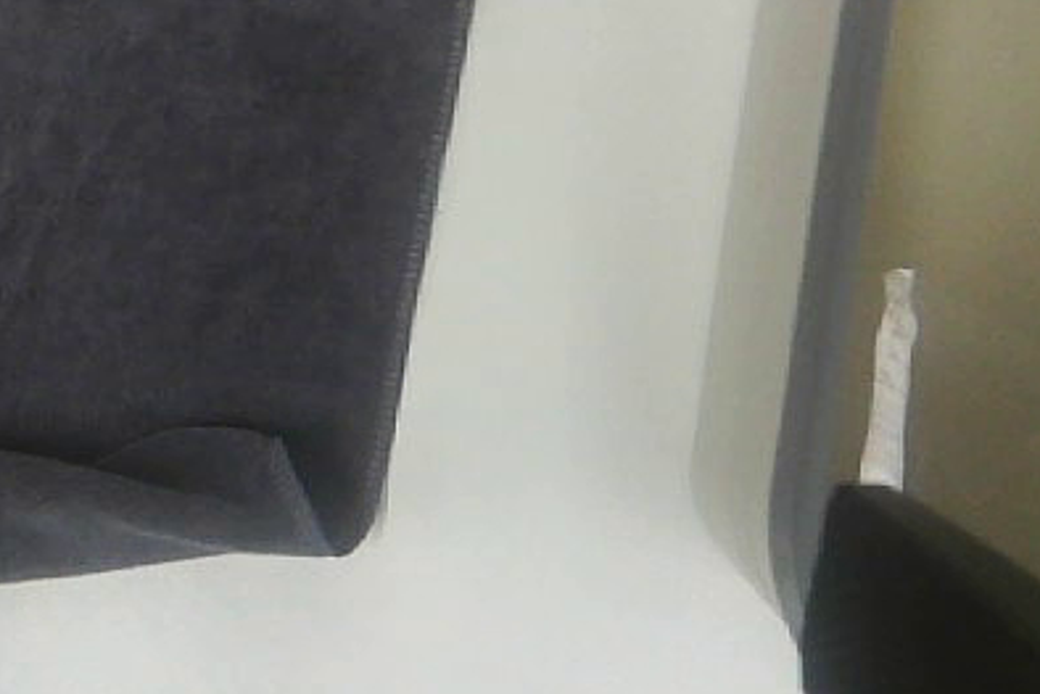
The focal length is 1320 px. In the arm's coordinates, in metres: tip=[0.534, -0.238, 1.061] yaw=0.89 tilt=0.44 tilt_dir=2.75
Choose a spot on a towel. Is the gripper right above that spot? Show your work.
Towel: at (11, 151)
Spot straight below the gripper: (458, 380)
Offset right in the image ≈ -0.161 m
Offset up in the image ≈ 0.079 m
Image right, in the arm's axes = (cos(yaw), sin(yaw)) = (cos(0.89), sin(0.89)) = (0.629, 0.777)
Image up, in the arm's axes = (-sin(yaw), cos(yaw)) = (-0.777, 0.629)
Move = offset right * image right + offset up * image up = -0.161 * (0.629, 0.777) + 0.079 * (-0.777, 0.629) = (-0.163, -0.075) m
Target = tip + move = (0.534, -0.238) + (-0.163, -0.075) = (0.371, -0.313) m
Distance to move = sqrt((-0.163)^2 + (-0.075)^2) = 0.179 m
Lined up (within 0.02 m)? 0.179 >= 0.02, so no
